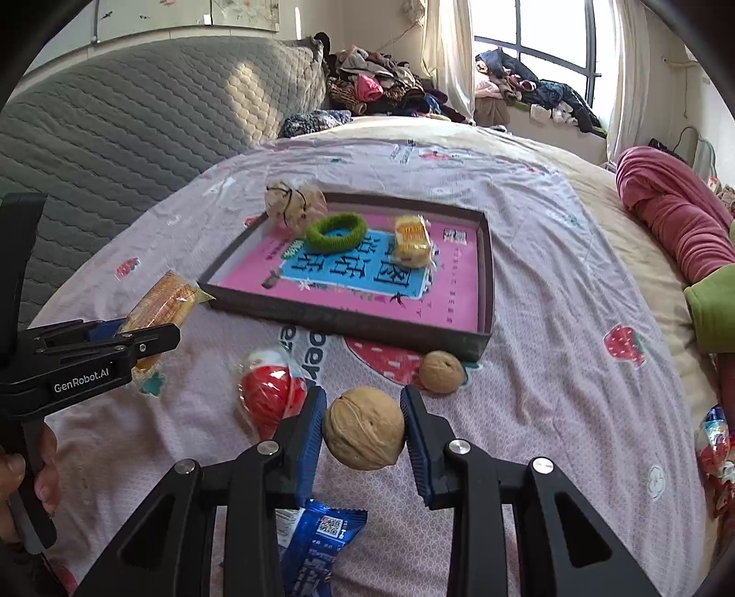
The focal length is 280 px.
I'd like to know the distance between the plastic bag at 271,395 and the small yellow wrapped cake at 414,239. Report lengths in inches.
8.9 inches
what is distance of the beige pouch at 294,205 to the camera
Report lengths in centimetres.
Maybe 34.4 centimetres.
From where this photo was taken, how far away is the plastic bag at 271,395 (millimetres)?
Roughly 161 millimetres from the viewpoint.
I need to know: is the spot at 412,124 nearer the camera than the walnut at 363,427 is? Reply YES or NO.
NO
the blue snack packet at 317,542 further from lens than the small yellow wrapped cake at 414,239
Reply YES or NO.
NO
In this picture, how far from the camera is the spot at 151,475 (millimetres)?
Depth: 149 millimetres.
